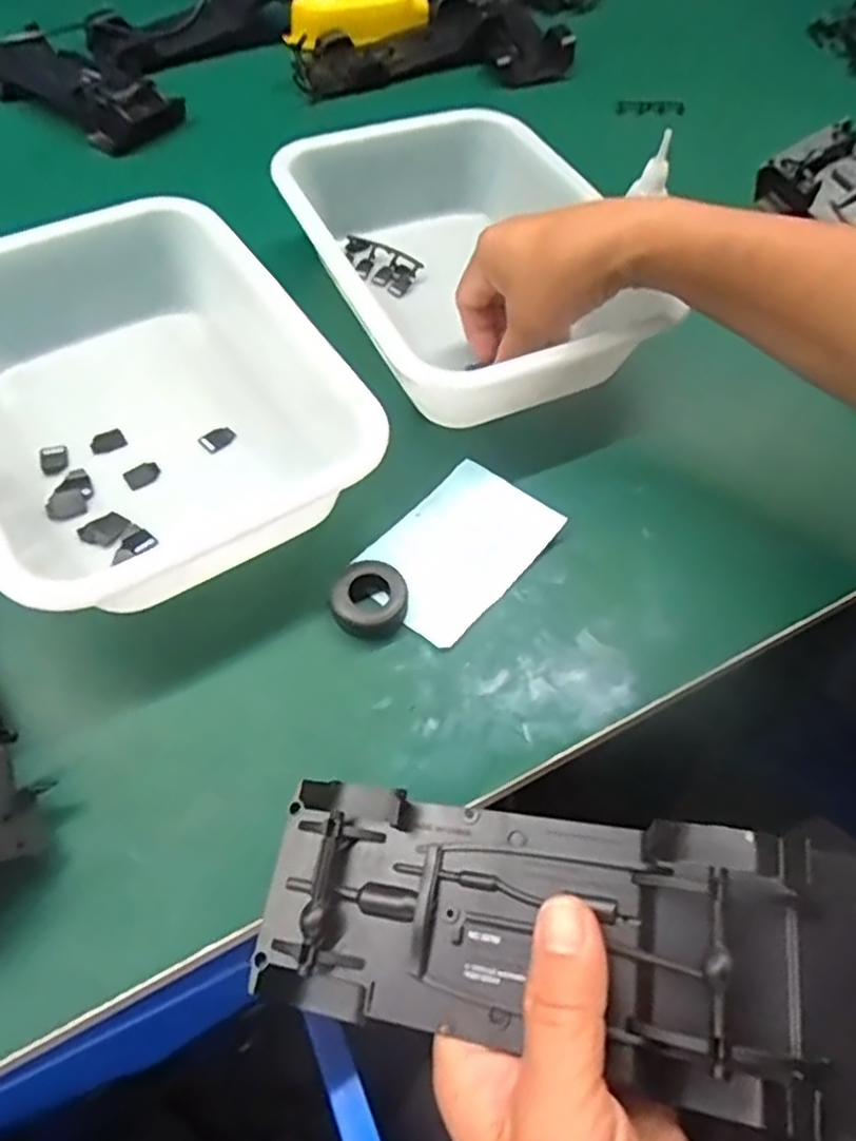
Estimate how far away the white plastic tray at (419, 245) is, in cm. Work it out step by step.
Endpoints: (389, 121), (571, 395)
True size ≈ 21.7 cm
Size in pixels = √((571 − 389)² + (395 − 121)²) = 329 px
Focal length ≈ 700 px
Distance from the camera = focal length × true size ÷ size in pixels = 700 × 21.7 ÷ 329 = 46.2 cm
